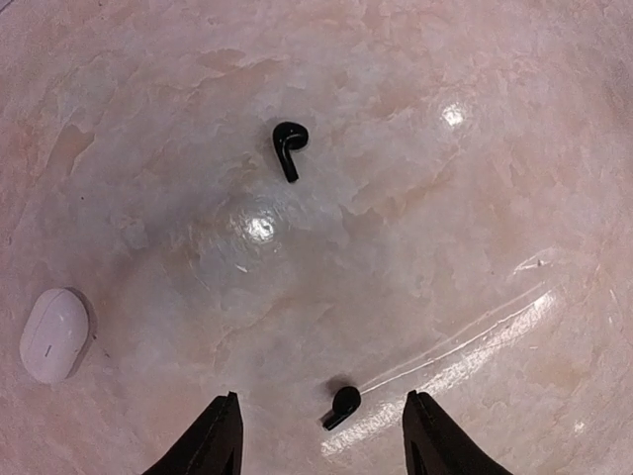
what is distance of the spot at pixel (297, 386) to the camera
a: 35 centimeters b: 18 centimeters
b
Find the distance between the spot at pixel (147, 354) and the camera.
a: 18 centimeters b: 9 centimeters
a
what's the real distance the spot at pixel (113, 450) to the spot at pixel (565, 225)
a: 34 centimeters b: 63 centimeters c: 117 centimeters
a
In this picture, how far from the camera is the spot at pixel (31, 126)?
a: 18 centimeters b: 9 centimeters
a
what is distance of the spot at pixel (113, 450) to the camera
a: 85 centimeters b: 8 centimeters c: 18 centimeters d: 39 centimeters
c
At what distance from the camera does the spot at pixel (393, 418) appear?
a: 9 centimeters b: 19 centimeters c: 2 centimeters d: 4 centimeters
b
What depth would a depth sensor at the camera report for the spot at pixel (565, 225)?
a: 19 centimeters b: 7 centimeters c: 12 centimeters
a
